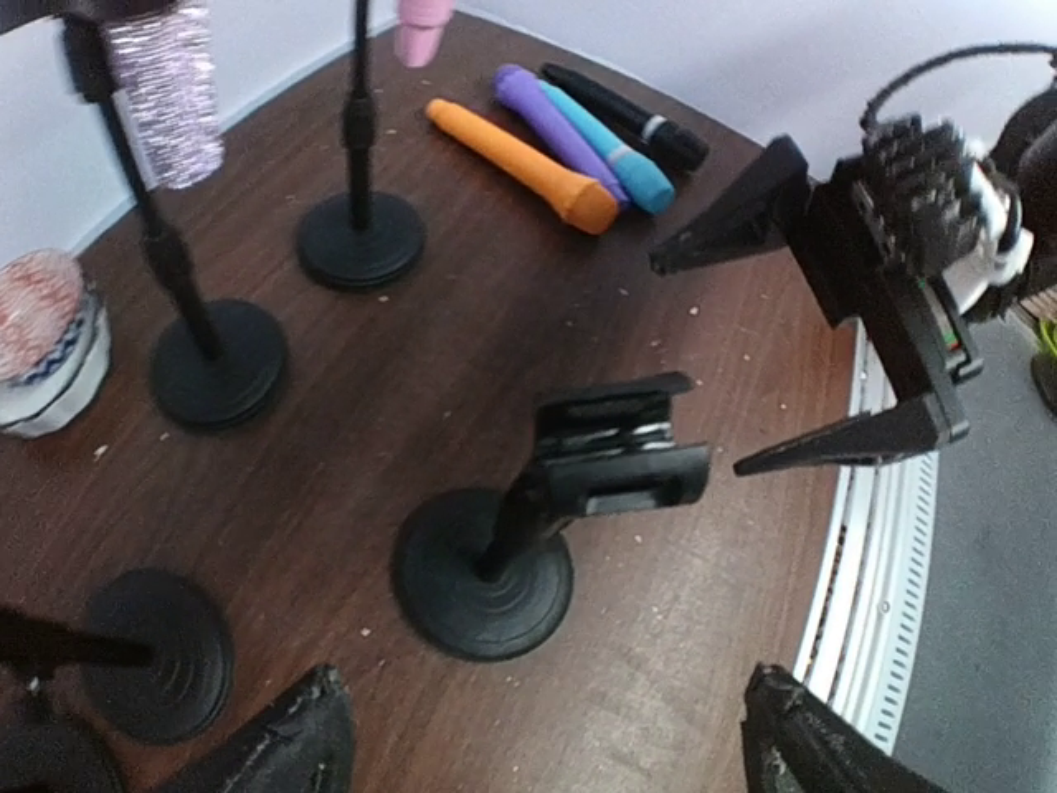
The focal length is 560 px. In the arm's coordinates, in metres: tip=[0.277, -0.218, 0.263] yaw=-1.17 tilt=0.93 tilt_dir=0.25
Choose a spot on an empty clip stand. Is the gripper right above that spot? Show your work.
Empty clip stand: at (615, 456)
Spot straight below the gripper: (469, 690)
Gap right in the image ≈ 0.026 m
Gap up in the image ≈ 0.067 m
Image right, in the arm's axes = (cos(yaw), sin(yaw)) = (cos(-1.17), sin(-1.17)) = (0.390, -0.921)
Image up, in the arm's axes = (-sin(yaw), cos(yaw)) = (0.921, 0.390)
Move = gap right × image right + gap up × image up = 0.026 × (0.390, -0.921) + 0.067 × (0.921, 0.390) = (0.072, 0.002) m
Goal = tip + move = (0.277, -0.218) + (0.072, 0.002) = (0.349, -0.216) m
Length of the move = √(0.072² + 0.002²) = 0.072 m
Lined up (within 0.02 m)? 0.072 ≥ 0.02, so no
